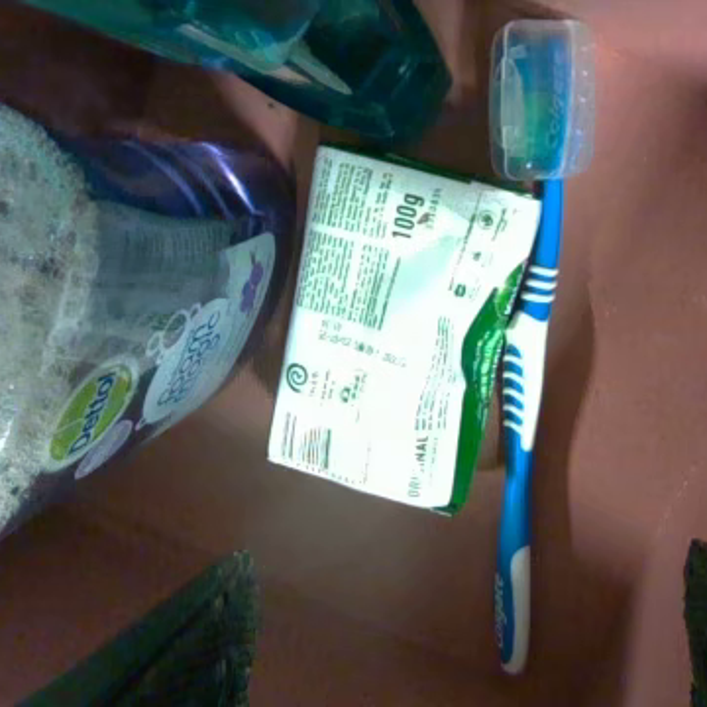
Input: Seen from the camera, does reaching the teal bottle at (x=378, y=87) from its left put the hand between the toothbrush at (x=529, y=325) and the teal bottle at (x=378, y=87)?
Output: no
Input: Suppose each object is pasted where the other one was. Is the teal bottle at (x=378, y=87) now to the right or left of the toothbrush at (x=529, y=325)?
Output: right
